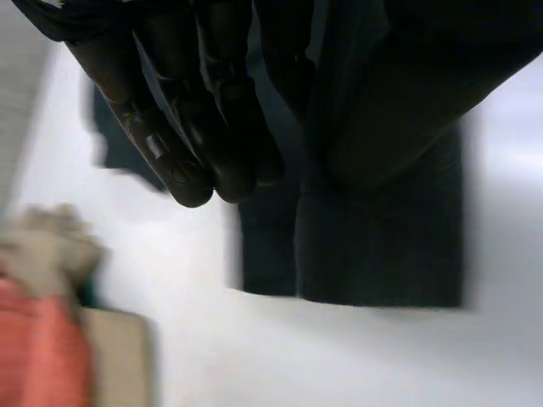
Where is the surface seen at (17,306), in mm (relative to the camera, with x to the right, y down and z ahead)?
(-245, 97, 318)

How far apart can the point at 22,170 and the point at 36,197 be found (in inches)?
4.07

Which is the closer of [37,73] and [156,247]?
[156,247]

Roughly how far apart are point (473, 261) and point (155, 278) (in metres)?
0.267

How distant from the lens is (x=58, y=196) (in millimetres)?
483

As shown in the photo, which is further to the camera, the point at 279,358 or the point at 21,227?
the point at 21,227

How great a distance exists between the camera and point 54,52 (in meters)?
0.603

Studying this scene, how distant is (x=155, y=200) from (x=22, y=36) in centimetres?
50.6

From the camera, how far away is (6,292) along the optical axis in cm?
32.8

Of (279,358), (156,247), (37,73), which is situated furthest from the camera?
(37,73)

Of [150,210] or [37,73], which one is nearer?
[150,210]

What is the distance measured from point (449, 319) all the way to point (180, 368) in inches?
8.51

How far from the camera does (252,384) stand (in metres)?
0.238

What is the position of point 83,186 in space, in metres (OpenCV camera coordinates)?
(-0.253, -0.026, 0.444)

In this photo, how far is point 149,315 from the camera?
0.316 m

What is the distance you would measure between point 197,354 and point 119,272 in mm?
138

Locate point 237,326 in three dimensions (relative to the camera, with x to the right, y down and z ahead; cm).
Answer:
(-2.6, 9.3, 25.7)

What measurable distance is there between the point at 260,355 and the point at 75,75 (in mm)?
531

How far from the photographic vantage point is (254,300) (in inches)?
9.96

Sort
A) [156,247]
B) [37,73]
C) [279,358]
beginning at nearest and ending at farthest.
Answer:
[279,358], [156,247], [37,73]

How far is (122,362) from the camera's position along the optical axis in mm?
296

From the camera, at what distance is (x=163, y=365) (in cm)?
29.2

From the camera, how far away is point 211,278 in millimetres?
283
